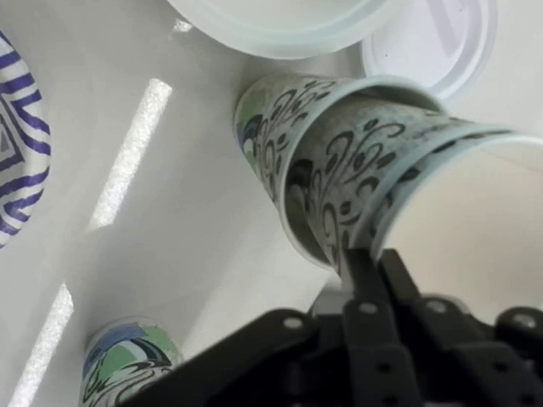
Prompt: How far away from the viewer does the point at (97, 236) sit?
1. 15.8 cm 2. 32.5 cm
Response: 2

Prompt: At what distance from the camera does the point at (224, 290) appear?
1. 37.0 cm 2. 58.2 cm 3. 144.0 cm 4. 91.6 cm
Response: 1

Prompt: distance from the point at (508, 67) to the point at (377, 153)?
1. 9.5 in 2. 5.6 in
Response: 1

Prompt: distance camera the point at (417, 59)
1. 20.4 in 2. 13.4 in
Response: 2

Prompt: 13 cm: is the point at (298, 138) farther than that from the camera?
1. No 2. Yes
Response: 2

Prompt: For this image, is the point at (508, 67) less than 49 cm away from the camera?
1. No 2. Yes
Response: 2

